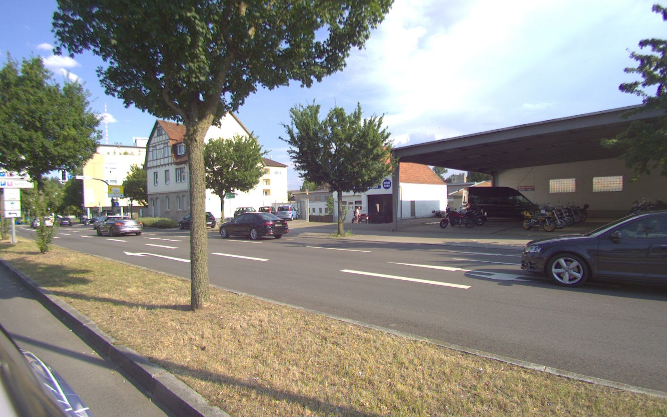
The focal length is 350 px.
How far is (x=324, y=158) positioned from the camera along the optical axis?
1941 cm

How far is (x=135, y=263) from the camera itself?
10.3m

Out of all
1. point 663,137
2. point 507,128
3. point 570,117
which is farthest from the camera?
point 507,128

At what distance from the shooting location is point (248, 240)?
1849 centimetres

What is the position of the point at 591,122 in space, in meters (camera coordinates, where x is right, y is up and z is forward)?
(11.07, 3.49, 14.62)

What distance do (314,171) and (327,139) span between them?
219cm

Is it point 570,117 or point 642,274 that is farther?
point 570,117

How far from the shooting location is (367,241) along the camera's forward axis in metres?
16.6

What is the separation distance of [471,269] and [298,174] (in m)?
13.8

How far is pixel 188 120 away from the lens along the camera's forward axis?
4.25 metres

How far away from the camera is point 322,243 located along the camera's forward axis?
1610cm

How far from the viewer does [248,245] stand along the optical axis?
1593 cm

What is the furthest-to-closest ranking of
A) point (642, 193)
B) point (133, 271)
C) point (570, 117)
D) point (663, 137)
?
point (642, 193) > point (570, 117) > point (663, 137) > point (133, 271)

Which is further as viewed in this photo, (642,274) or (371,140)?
(371,140)

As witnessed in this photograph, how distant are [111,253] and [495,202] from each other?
82.7ft

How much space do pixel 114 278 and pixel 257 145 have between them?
2035 centimetres

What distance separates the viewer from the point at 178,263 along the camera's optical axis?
10123 millimetres

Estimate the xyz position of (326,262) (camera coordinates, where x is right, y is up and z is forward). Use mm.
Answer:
(-58, -1558, 10095)

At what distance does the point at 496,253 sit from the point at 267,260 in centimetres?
748

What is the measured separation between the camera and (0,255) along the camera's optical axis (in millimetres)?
12183

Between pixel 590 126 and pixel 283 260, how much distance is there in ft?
46.1

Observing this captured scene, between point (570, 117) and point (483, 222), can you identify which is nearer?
point (570, 117)

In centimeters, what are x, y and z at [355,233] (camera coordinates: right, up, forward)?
(167, -154, 2099)
